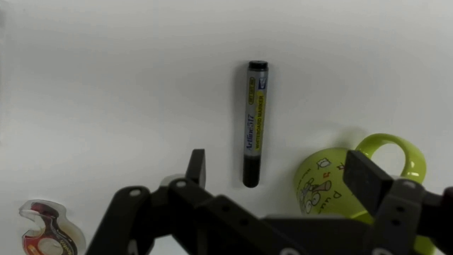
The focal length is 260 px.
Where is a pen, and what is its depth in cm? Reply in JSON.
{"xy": [255, 120], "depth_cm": 23.9}
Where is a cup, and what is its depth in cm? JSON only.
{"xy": [325, 177], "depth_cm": 23.0}
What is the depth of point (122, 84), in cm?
24.6
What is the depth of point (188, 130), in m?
0.263
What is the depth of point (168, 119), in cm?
25.9
